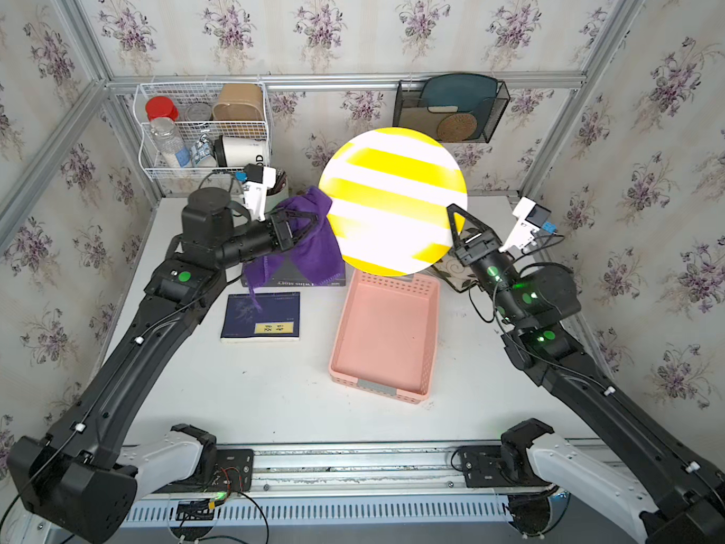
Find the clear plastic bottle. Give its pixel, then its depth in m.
(166, 144), 0.933 m
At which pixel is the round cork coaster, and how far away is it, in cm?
(454, 127), 98.8 cm
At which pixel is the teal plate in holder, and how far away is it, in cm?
(469, 93), 96.6 cm
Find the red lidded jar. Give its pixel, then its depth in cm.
(157, 107), 93.7 cm
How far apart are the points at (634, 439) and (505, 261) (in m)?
0.257
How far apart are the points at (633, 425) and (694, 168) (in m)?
0.541
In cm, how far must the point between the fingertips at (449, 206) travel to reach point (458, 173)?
5.6
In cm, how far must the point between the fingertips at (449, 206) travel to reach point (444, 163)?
7.3
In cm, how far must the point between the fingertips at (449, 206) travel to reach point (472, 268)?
10.9
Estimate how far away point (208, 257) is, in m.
0.517
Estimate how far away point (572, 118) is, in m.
1.035
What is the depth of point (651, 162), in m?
0.814
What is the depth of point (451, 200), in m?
0.641
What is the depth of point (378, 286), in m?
0.999
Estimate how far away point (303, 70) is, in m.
0.974
